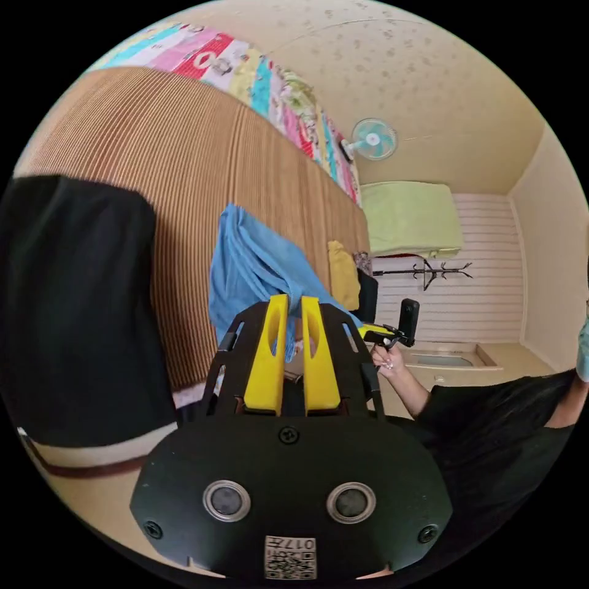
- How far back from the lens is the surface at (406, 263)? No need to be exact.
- 2.4 m
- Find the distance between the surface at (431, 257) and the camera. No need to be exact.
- 2.2 m
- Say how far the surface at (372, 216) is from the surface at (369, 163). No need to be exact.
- 0.8 m
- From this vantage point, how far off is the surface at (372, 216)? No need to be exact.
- 2.2 m
